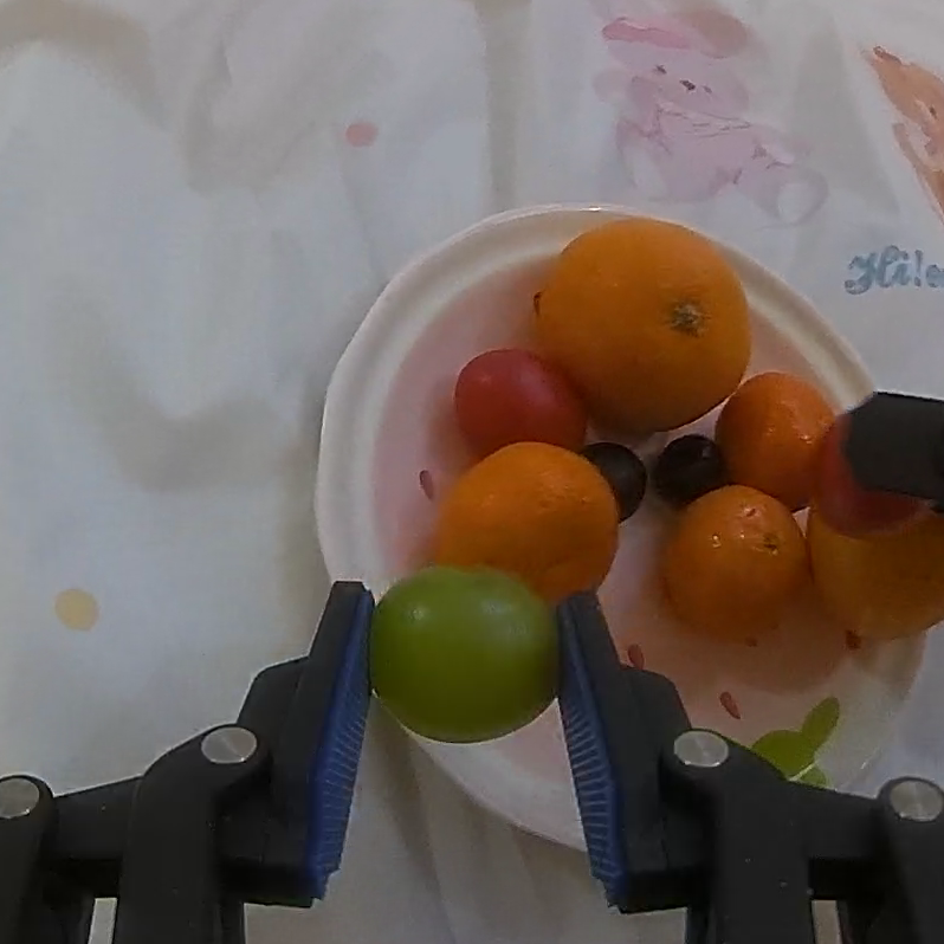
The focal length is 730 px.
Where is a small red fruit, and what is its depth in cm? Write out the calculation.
Position in the image: (517, 401)
Endpoints: (452, 408), (577, 395)
Span in pixels = sqrt((577 - 452)^2 + (408 - 395)^2) = 126 px
Physical span ≈ 3.4 cm
Distance from the camera = focal length * physical span / span in pixels = 730 * 3.4 / 126 = 19.7 cm
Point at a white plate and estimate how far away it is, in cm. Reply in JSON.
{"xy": [357, 366], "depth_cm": 18.6}
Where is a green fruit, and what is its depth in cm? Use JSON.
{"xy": [464, 670], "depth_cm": 10.9}
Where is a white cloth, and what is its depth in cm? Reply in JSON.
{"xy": [174, 165], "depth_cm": 21.7}
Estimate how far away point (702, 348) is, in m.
0.186
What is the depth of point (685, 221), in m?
0.259
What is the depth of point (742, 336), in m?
0.195
